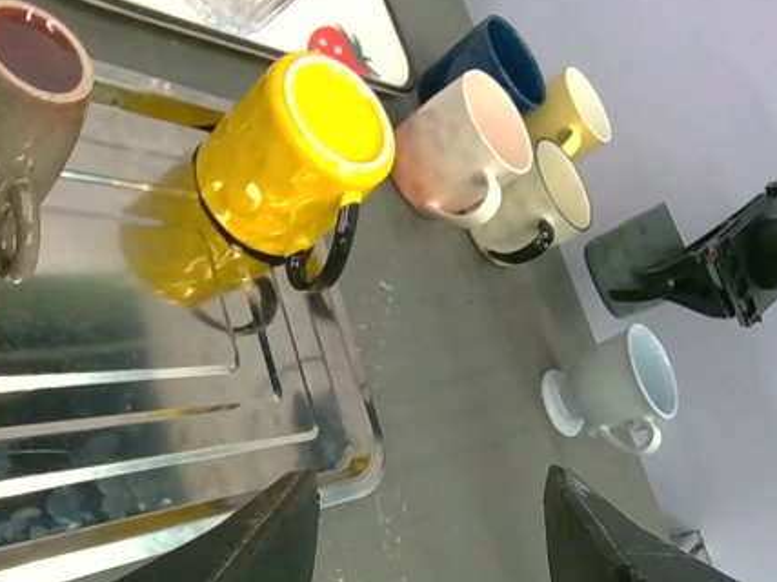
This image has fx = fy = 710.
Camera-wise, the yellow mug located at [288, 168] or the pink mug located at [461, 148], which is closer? The yellow mug
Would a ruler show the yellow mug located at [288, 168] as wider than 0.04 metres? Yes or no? Yes
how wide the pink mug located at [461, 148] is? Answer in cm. 11.7 centimetres
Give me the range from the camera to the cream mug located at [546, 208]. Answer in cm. 58.6 centimetres
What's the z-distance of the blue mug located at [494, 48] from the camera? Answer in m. 0.638 metres
